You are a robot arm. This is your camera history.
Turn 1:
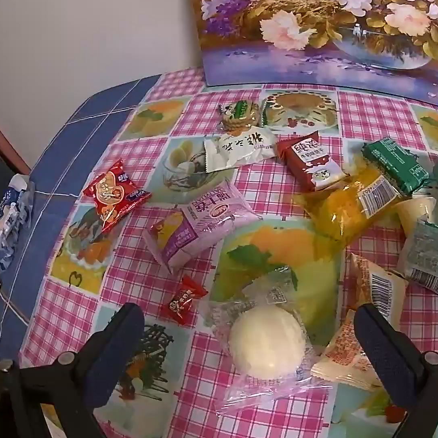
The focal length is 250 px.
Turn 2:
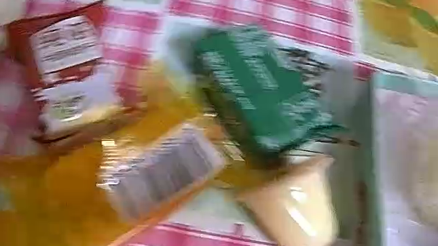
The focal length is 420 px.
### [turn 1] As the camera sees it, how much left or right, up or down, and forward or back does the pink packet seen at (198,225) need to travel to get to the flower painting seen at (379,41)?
right: 0.25 m; up: 0.29 m; forward: 0.04 m

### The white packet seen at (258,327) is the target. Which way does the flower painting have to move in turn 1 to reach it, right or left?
left

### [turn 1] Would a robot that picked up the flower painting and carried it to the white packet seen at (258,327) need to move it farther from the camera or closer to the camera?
closer

